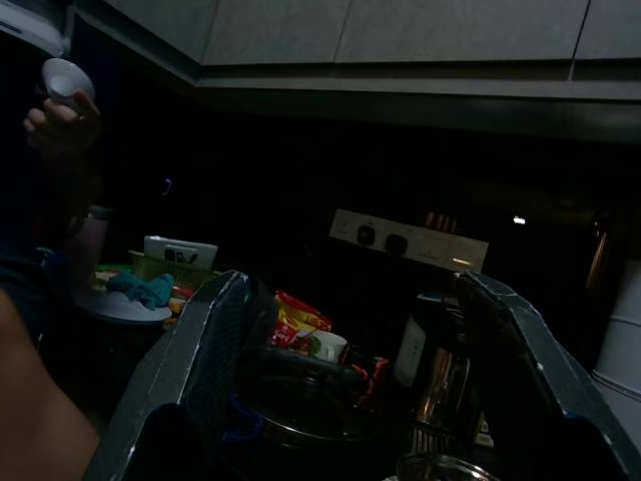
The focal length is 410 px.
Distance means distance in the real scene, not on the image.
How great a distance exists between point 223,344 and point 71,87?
0.633m

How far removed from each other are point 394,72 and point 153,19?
61.1 centimetres

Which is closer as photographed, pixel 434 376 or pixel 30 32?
pixel 30 32

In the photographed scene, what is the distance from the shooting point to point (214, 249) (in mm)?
1056

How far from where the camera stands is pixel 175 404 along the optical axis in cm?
6.4

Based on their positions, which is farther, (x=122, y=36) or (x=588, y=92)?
(x=122, y=36)

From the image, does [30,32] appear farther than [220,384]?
Yes

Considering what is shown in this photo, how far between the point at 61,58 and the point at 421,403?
2.556 ft

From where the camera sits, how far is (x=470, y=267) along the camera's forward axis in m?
0.917

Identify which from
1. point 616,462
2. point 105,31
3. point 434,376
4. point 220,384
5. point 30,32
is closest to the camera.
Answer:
point 616,462

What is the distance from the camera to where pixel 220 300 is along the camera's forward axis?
3.48 inches

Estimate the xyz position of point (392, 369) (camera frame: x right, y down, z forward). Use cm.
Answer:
(14.1, 27.5, 84.3)

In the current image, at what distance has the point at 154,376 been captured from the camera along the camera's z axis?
6.9cm

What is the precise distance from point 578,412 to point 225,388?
67 millimetres

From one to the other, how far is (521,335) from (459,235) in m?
0.910

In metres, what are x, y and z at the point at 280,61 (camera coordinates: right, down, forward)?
(-0.104, -0.421, 0.973)

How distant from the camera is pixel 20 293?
0.541 m

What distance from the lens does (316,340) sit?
35.31 inches

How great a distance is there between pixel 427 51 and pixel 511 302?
0.802m

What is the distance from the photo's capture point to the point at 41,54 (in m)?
0.571

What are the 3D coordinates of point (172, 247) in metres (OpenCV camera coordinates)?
(-0.382, 0.025, 1.023)

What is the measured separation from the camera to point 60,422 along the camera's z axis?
344 millimetres

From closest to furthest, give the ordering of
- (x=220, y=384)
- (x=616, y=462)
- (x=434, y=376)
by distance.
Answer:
(x=616, y=462)
(x=220, y=384)
(x=434, y=376)
